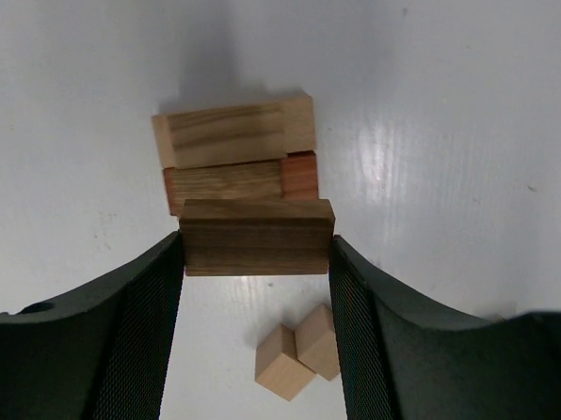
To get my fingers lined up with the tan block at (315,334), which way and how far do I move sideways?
right: 3.4cm
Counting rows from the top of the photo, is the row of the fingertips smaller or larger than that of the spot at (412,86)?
larger
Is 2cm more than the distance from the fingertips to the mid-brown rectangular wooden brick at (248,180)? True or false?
false
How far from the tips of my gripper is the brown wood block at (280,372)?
about 12.9cm
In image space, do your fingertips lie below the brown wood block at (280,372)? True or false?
false
